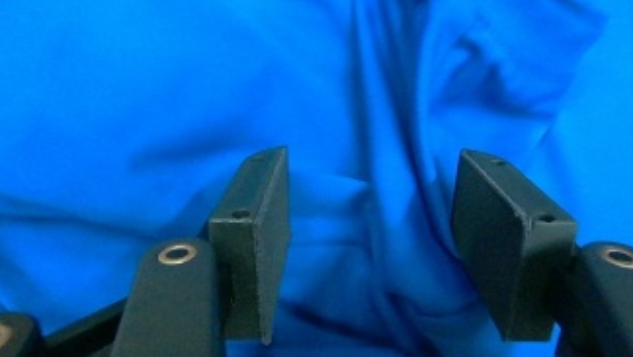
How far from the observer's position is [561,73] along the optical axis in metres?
0.129

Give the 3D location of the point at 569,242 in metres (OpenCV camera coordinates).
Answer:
(0.044, 0.011, 0.072)

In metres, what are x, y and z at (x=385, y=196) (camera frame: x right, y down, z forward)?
(0.017, 0.004, 0.106)

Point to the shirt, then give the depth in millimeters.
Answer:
(163, 112), 106 millimeters

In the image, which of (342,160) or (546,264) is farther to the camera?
(342,160)

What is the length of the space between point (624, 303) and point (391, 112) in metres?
0.072

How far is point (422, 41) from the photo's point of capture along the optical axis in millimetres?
117

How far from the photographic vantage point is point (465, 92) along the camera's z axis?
0.125 metres

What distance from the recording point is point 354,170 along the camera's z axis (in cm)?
11.2

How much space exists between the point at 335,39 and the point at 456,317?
82 mm

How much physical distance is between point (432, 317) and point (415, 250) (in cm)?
1.6

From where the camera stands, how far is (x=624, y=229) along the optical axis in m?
0.121

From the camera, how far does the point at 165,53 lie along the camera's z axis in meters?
0.111

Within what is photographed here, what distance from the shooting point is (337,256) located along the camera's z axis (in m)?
0.101

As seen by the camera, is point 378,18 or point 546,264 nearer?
point 546,264

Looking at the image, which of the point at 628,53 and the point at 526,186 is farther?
the point at 628,53

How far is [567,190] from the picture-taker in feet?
0.400

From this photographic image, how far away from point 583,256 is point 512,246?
1.2 centimetres
